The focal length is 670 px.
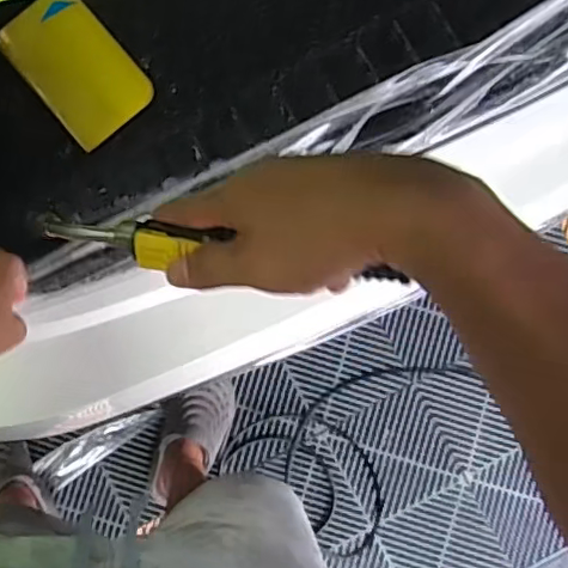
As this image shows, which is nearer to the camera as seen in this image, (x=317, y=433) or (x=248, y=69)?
(x=248, y=69)

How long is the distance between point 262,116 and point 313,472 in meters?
0.876

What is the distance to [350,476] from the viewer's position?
128.9 cm

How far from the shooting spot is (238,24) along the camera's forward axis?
0.531 meters

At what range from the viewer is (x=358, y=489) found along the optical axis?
4.234 ft

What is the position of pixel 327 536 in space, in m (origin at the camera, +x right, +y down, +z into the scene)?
(0.063, 0.456, 1.282)

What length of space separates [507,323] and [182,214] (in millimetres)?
170

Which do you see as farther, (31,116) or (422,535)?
(422,535)

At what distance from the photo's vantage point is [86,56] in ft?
1.634

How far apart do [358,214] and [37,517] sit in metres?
0.584

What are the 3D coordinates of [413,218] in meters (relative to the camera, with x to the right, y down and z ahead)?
(0.048, -0.027, 0.287)

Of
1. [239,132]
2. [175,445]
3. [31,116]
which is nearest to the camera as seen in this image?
[31,116]

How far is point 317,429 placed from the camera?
50.56 inches

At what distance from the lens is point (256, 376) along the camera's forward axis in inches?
49.33

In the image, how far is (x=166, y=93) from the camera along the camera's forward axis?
0.513 metres

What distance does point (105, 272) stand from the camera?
498mm

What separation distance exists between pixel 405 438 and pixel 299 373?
0.215m

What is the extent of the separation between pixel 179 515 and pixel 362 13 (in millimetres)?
524

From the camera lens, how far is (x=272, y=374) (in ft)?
4.146

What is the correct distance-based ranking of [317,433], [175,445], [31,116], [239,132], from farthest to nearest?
1. [317,433]
2. [175,445]
3. [239,132]
4. [31,116]

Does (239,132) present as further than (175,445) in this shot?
No

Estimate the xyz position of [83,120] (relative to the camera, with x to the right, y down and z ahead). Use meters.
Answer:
(-0.157, -0.128, 0.499)

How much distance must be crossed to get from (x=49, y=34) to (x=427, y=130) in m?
0.300
